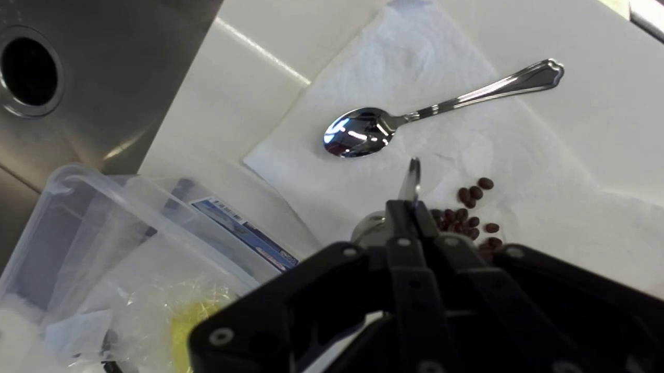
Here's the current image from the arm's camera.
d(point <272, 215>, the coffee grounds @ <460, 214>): 14.8 cm
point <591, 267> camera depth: 28.0 cm
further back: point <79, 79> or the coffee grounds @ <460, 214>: point <79, 79>
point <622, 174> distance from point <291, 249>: 24.8 cm
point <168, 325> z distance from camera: 31.9 cm
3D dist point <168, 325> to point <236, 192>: 12.5 cm
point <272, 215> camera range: 31.4 cm
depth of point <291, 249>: 31.6 cm
